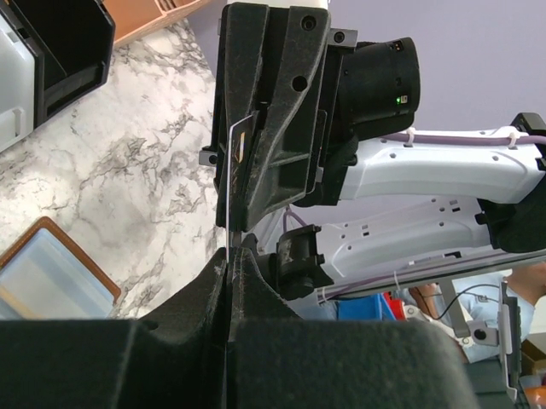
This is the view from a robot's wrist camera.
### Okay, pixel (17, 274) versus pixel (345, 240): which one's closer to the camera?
It's pixel (17, 274).

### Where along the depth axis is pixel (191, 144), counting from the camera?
It's roughly 565 millimeters from the lens.

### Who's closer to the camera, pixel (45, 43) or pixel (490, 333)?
Pretty sure it's pixel (45, 43).

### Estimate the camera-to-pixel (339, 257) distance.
About 481 millimeters from the camera.

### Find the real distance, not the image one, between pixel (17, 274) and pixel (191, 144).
Close to 344 millimeters.

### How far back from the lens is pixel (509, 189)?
It's roughly 363 millimeters from the lens.

